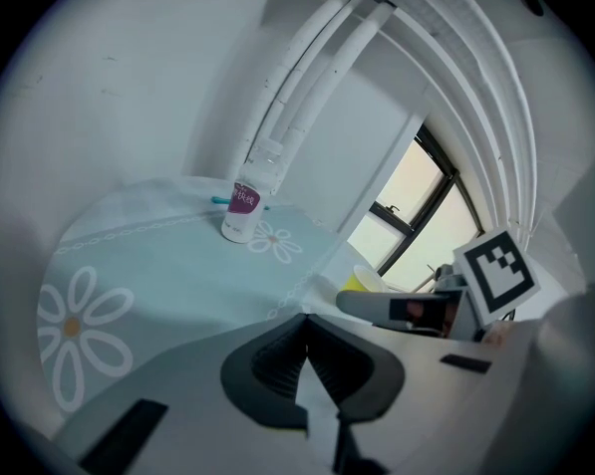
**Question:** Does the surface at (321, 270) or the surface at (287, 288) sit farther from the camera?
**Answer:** the surface at (321, 270)

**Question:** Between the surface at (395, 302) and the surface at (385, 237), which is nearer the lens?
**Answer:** the surface at (395, 302)

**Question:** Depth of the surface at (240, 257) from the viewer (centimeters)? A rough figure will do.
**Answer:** about 26 cm

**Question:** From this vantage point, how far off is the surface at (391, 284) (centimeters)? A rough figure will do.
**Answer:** about 194 cm

